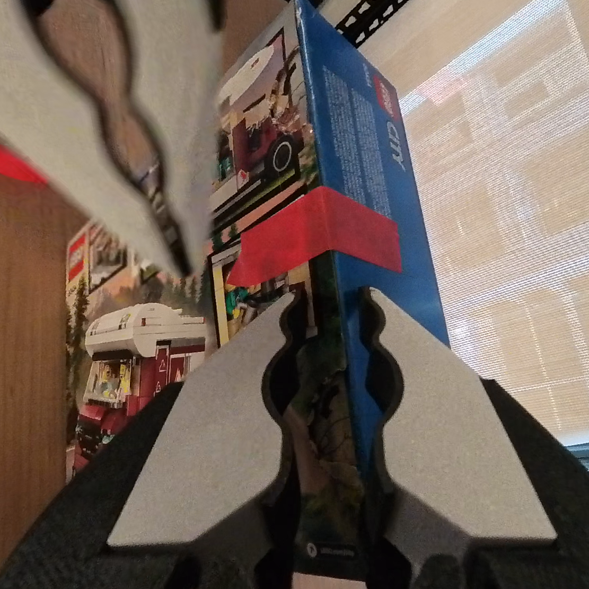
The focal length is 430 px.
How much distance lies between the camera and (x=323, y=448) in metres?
0.137

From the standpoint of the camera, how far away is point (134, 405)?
0.236 m

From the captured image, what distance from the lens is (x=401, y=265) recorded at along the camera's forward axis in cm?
18.1

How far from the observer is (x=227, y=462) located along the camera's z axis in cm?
7.5

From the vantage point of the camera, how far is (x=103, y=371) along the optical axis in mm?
271

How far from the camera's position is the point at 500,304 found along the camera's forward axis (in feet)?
1.739

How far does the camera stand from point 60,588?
5.8 centimetres

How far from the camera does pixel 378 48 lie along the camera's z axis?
29.09 inches

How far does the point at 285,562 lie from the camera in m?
0.136
